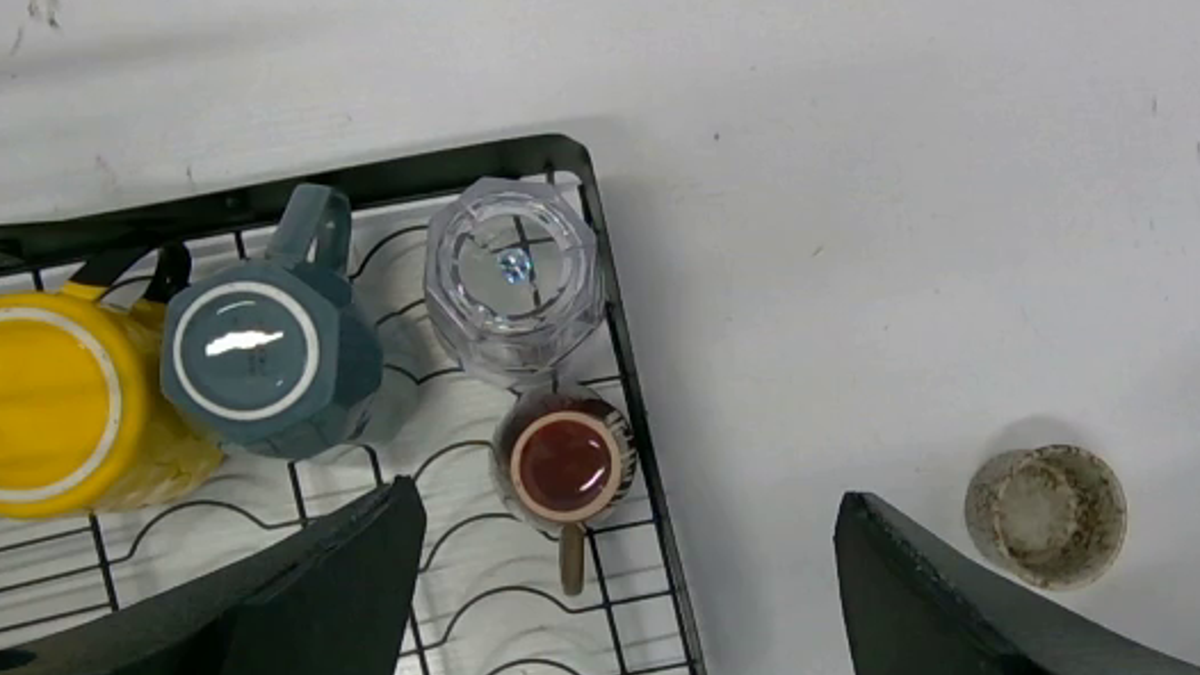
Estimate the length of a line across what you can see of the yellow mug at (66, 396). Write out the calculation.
Physical size ≈ 7.9 cm
Edge pixels: (50, 291), (85, 510)
Apparent size = √((85 - 50)² + (510 - 291)²) = 222 px
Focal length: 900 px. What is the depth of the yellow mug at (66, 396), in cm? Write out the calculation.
Depth = focal length · physical size / apparent size = 900 · 7.9 / 222 = 32.0 cm
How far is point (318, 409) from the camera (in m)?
0.304
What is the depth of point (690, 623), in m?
0.438
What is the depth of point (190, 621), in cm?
8.7
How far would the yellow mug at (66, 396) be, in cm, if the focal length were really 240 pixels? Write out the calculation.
Depth = focal length · physical size / apparent size = 240 · 7.9 / 222 = 8.5 cm
